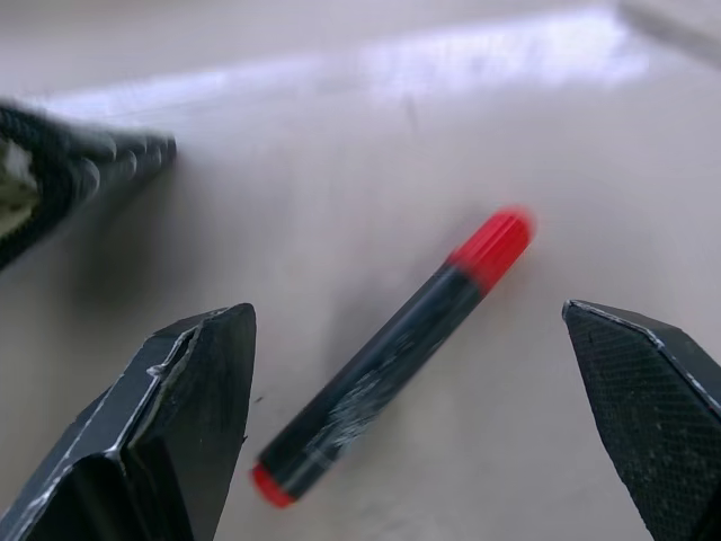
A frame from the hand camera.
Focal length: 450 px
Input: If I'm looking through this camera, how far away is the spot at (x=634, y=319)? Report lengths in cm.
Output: About 7.8 cm from the camera.
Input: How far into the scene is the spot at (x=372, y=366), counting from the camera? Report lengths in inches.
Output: About 4.4 in.
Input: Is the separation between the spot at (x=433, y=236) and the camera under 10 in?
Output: Yes.
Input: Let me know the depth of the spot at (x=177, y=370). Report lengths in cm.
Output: Roughly 6.5 cm.
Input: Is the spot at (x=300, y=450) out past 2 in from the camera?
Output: Yes.
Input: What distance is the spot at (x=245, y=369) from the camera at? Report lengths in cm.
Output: Roughly 9.0 cm from the viewpoint.
